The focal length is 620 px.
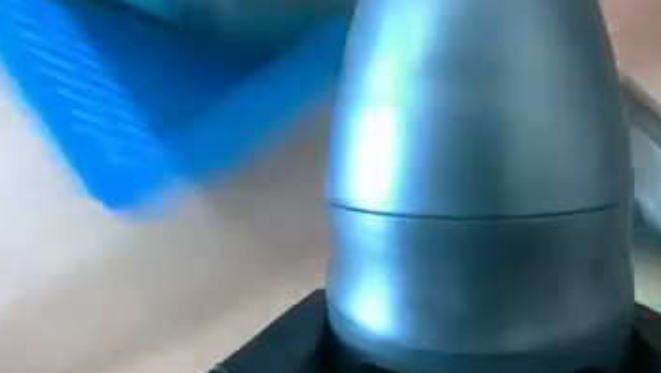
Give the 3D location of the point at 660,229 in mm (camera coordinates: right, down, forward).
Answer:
(111, 14, 194)

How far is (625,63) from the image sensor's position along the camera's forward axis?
212 mm

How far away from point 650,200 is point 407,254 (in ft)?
0.51

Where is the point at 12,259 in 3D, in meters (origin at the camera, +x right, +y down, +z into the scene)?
(-0.099, 0.023, 0.208)

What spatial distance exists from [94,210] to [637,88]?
7.49 inches

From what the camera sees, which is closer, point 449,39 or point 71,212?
point 449,39

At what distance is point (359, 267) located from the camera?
0.263 ft

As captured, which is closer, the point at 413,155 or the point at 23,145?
the point at 413,155

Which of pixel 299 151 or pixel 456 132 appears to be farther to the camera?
pixel 299 151

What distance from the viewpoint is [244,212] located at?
20.8 cm

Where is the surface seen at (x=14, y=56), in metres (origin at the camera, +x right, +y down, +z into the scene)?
(-0.079, -0.033, 0.168)

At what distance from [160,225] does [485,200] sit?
15.6 centimetres

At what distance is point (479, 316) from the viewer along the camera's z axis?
7.1 cm

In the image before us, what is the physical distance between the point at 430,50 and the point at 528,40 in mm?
12

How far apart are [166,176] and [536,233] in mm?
113

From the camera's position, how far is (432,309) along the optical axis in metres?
0.07

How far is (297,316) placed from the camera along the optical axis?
0.09m

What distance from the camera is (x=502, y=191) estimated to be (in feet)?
0.23

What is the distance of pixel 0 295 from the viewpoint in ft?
0.68

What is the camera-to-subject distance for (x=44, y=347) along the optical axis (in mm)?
204
